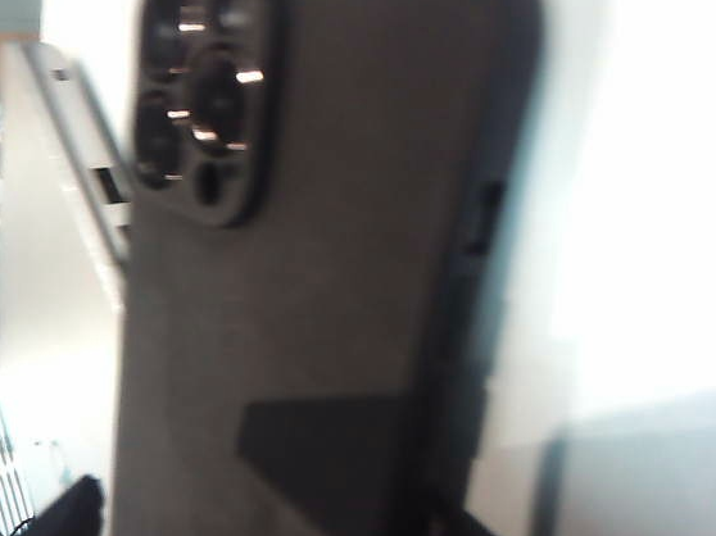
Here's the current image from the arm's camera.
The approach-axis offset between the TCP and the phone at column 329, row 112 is 1.8 cm.
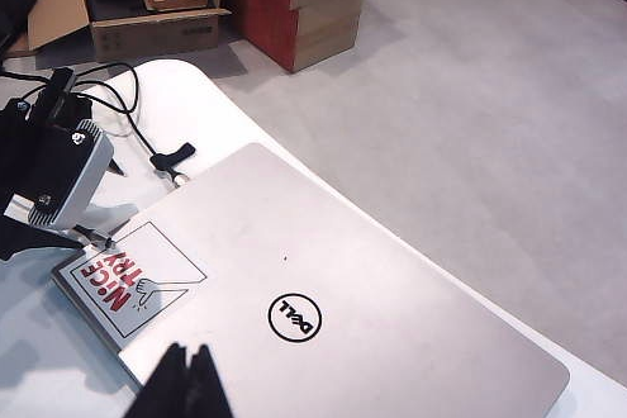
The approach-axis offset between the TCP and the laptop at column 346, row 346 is 21.8 cm.
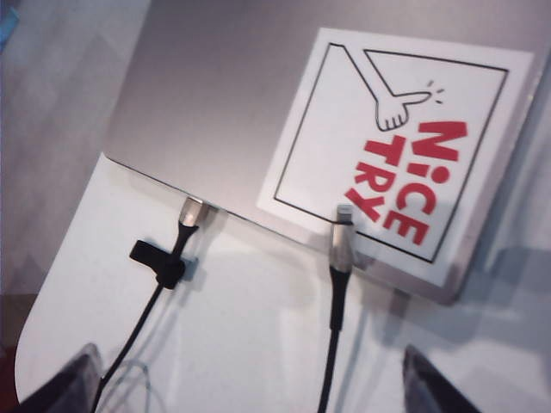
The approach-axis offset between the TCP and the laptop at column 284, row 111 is 12.4 cm.
